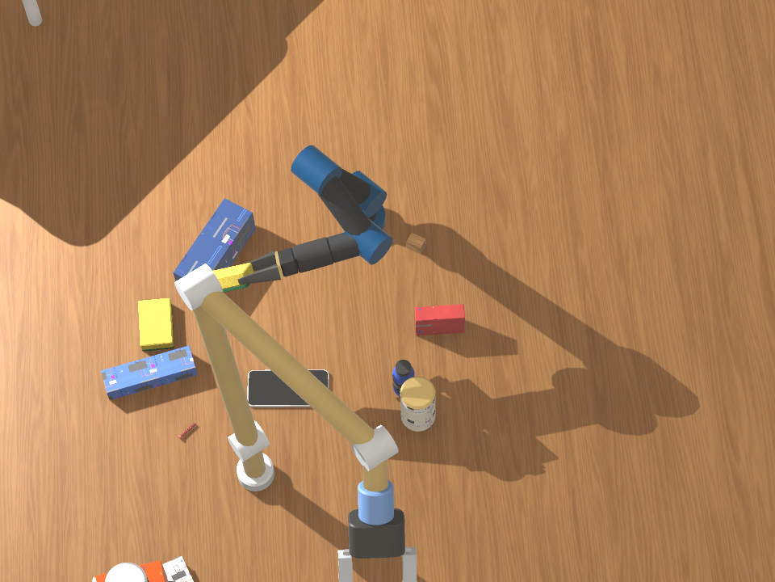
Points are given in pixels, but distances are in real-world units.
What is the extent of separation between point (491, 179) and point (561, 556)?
803mm

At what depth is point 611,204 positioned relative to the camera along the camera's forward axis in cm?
412.4

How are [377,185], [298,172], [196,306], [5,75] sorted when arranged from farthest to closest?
[5,75] → [377,185] → [298,172] → [196,306]

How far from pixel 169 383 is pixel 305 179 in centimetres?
53.2

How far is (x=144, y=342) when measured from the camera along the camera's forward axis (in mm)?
3985

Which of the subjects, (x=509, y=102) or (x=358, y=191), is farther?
(x=509, y=102)

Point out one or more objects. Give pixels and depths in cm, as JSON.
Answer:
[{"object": "box", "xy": [148, 373], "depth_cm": 394.6}, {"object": "sponge", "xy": [156, 324], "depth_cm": 400.0}]

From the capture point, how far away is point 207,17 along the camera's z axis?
14.213 feet

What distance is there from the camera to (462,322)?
3967mm

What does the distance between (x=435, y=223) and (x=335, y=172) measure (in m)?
0.437

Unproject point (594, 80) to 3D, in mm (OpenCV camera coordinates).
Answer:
(429, -436, 4248)

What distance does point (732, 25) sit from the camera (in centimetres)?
429.8

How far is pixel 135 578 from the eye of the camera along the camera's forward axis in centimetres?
354.3

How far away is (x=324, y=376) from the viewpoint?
13.019 ft

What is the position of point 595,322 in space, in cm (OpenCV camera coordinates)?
(40.7, 6.1, 401.5)

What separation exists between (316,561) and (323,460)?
200 millimetres

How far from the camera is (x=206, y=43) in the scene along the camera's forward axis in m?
4.305

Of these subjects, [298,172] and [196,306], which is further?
[298,172]
